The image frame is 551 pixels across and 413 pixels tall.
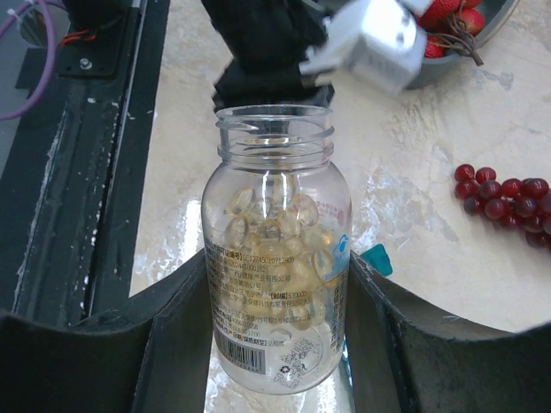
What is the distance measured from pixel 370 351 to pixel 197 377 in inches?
2.13

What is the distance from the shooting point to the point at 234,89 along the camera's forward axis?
269 mm

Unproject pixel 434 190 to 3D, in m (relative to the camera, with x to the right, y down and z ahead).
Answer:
(0.179, -0.018, 0.388)

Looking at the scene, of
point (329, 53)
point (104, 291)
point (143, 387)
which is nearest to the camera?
point (143, 387)

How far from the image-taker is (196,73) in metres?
0.452

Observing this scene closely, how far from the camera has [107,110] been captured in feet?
1.387

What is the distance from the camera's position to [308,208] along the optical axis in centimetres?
9.7

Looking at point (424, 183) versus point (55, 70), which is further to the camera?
point (55, 70)

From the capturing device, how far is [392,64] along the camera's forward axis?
0.212 metres

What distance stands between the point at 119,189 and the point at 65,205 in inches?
2.20

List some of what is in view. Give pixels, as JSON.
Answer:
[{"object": "clear pill bottle", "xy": [276, 262]}]

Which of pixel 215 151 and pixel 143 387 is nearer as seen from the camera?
pixel 143 387

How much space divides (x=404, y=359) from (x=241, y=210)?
0.055 meters

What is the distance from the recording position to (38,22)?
473 millimetres

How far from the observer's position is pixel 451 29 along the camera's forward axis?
392 mm

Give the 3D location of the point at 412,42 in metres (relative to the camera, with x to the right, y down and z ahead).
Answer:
(0.081, -0.097, 0.205)

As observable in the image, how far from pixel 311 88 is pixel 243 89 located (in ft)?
0.174

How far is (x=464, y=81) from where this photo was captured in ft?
1.488
